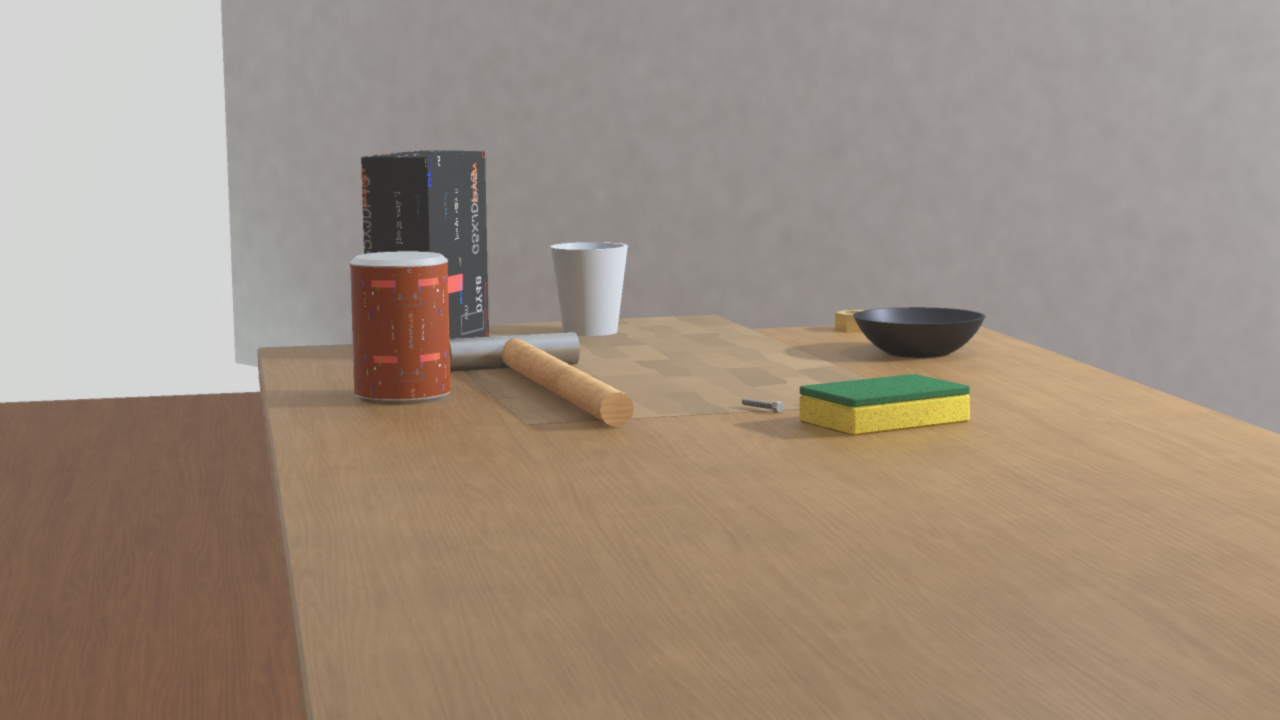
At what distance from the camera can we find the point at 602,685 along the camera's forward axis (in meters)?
0.89

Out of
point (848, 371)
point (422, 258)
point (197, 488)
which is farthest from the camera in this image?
point (197, 488)

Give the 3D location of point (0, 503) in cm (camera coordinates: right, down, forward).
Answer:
(-142.8, 32.1, 467.7)

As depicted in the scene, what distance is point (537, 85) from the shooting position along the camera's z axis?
5.50m

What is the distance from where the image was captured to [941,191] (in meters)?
4.57

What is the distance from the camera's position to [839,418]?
1.45 metres

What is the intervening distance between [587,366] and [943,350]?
304 mm

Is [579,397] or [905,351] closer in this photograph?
[579,397]

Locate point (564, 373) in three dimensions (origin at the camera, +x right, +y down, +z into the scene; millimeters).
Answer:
(-57, 10, 1578)

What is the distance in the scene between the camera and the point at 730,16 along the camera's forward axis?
4968 mm

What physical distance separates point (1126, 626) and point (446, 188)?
0.97 m

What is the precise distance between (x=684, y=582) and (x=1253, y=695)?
30.1 cm

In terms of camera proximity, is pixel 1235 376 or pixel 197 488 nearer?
pixel 1235 376

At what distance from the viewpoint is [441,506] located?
1235mm

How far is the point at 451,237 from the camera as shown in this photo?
1827mm

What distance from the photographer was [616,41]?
5.26 metres

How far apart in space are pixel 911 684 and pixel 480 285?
41.34 inches
